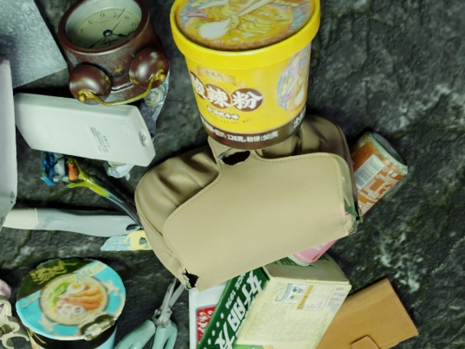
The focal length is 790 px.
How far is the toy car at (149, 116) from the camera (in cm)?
71.1
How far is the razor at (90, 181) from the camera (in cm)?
75.9
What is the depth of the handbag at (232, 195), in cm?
72.7
